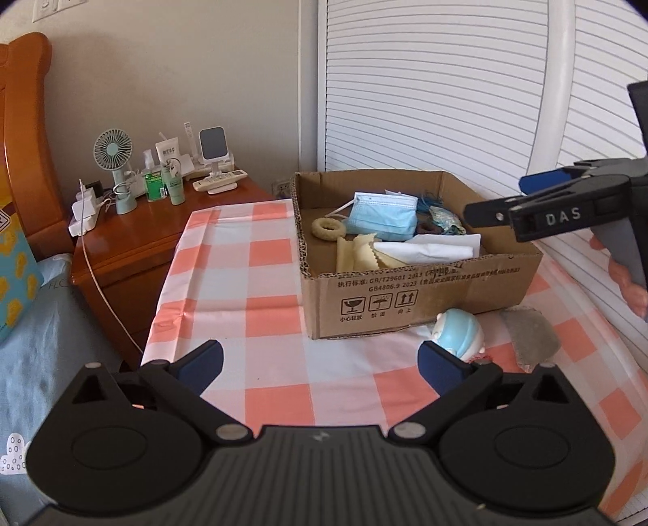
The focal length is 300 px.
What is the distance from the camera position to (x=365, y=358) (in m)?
0.26

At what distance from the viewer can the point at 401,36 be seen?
0.56 m

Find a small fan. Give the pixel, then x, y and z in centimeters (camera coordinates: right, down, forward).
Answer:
[115, 170], at (-49.5, -24.4, 57.8)

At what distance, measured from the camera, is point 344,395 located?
236mm

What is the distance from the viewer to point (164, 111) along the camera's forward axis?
0.72 meters

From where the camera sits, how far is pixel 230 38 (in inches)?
27.03

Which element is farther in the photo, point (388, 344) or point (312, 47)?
point (312, 47)

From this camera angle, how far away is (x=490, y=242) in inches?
13.96

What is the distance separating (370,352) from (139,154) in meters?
0.87

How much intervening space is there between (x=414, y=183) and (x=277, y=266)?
262 millimetres

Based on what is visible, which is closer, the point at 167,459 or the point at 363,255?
the point at 167,459

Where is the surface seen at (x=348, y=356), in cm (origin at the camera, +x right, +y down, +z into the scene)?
(2.5, 7.8, 26.6)

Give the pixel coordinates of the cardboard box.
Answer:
[425,289]

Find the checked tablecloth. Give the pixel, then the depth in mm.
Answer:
(267, 299), 323 mm

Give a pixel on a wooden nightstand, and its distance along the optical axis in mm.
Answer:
(134, 247), 507 mm

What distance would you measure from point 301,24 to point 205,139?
1.808 ft

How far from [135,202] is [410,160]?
2.318ft

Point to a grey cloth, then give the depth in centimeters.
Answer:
(531, 336), 26.1 centimeters

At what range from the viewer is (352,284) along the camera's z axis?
9.34 inches

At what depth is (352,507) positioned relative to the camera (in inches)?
1.53

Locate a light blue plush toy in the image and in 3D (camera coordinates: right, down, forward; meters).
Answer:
(459, 331), at (0.118, 0.051, 0.234)

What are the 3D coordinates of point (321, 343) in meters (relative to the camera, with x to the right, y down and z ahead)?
(0.001, 0.067, 0.278)

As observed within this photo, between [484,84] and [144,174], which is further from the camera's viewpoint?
[144,174]
